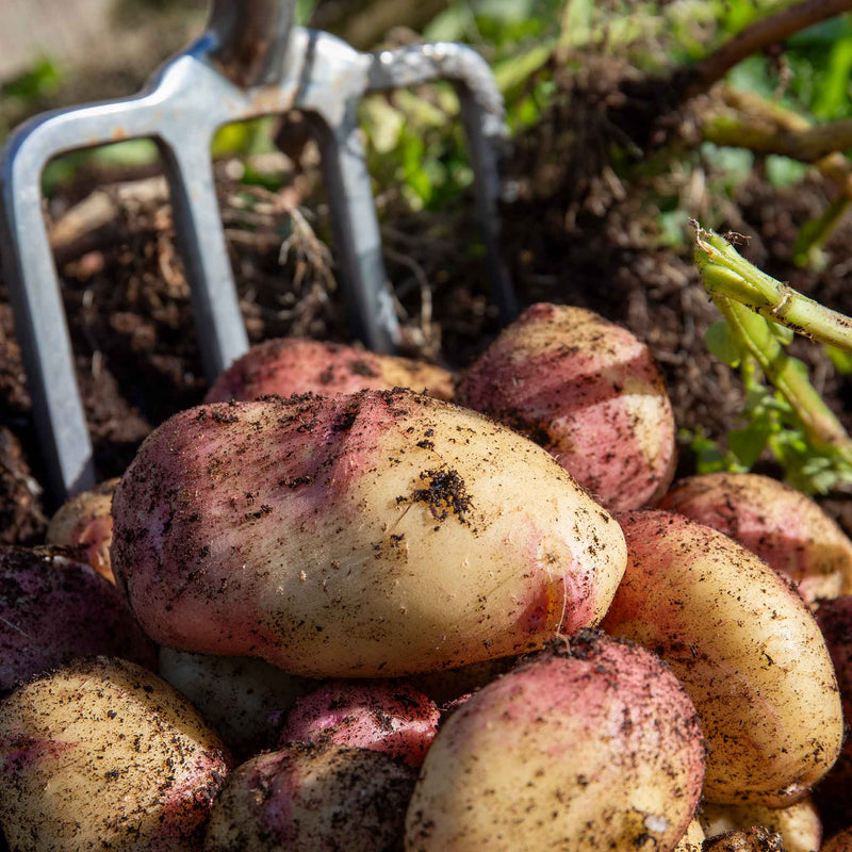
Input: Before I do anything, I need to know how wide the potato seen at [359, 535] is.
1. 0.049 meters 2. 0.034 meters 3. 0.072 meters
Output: 3
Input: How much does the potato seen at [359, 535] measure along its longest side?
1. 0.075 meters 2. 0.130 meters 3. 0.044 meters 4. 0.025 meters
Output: 2
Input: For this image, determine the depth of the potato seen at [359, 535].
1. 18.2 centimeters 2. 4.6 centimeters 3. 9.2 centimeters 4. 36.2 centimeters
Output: 4
